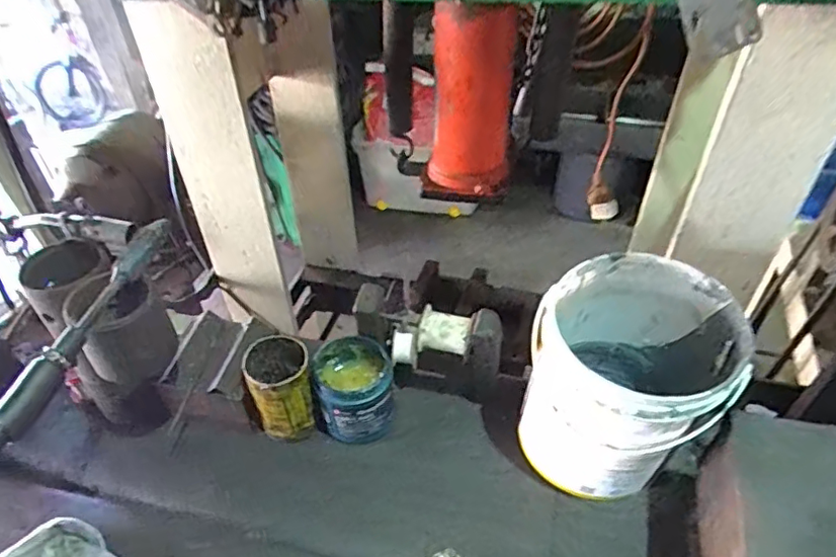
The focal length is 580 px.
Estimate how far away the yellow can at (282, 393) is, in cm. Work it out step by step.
Opposite edges: (273, 334), (285, 440)
Physical size ≈ 12.7 cm
Apparent size = √((285 − 273)² + (440 − 334)²) = 107 px
Distance from the camera = focal length × physical size / apparent size = 580 × 12.7 / 107 = 68.8 cm
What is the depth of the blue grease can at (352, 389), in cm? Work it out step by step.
Opposite edges: (354, 336), (354, 443)
Physical size ≈ 12.8 cm
Apparent size = 443 − 336 = 107 px
Distance from the camera = focal length × physical size / apparent size = 580 × 12.8 / 107 = 69.4 cm
